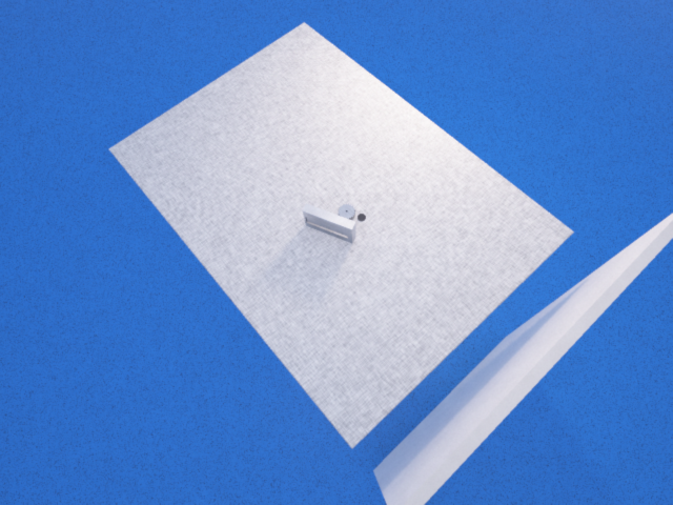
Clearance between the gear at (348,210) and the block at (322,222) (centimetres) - 2.7 cm
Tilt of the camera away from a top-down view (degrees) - 24 degrees
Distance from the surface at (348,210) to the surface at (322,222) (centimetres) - 9.4 cm
